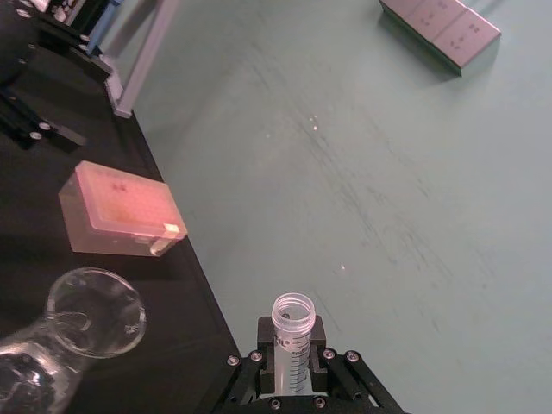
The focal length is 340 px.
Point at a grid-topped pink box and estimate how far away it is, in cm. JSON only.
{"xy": [117, 211], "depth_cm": 34.4}
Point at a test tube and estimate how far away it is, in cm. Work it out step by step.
Pixel: (294, 315)
Opposite edges: (274, 344), (310, 344)
Size in pixels = 310 − 274 = 36 px
True size ≈ 1.5 cm
Distance = focal length × true size ÷ size in pixels = 340 × 1.5 ÷ 36 = 14.2 cm
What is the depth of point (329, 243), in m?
0.75
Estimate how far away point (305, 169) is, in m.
0.81
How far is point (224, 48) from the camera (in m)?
0.99
